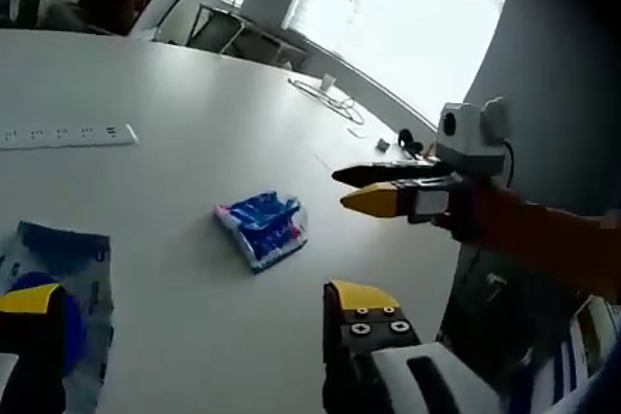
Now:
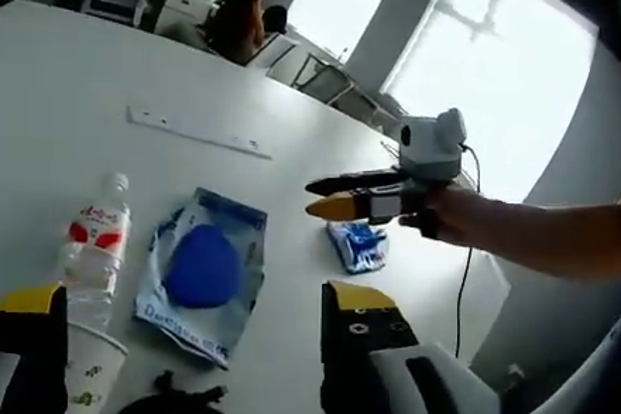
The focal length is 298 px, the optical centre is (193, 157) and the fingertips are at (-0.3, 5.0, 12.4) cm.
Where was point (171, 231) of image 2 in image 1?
out of view
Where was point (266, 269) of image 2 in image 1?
[116, 315]
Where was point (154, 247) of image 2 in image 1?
out of view
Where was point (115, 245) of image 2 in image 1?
out of view
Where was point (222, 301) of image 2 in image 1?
[65, 373]
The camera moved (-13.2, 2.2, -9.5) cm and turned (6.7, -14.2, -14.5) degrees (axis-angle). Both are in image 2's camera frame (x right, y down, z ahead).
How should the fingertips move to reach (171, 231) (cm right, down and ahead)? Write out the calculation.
Same point in image 1: out of view, so can't triangulate
Estimated depth ≈ 32.7 cm
Right of the camera ≈ -2.5 cm
Down from the camera ≈ 8.3 cm
From the fingertips = (right, down, depth) - fingertips = (-2.5, 8.3, 32.7) - (-0.3, 5.0, 12.4) = (-2.2, 3.3, 20.3) cm
Between the fingers? no
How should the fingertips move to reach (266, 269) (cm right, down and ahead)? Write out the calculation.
Same point in image 1: (116, 315)
Lens distortion: too large to triangulate
Estimated depth ≈ 34.7 cm
Right of the camera ≈ 9.1 cm
Down from the camera ≈ 14.0 cm
From the fingertips = (right, down, depth) - fingertips = (9.1, 14.0, 34.7) - (-0.3, 5.0, 12.4) = (9.4, 9.0, 22.3) cm
Between the fingers? no
